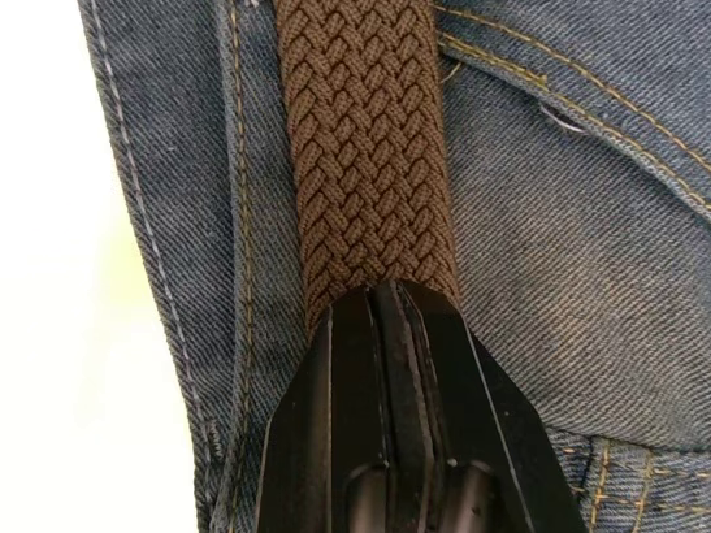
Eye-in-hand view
What distance separates the surface at <213, 251> from the camera in centimetres? Answer: 9.1
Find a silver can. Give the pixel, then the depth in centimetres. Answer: Not in frame
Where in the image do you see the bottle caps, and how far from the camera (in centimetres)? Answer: Not in view
How much distance lies between the surface at <289, 100> and the braided belt near <368, 142>, point to point in centimetres? Answer: 1.5
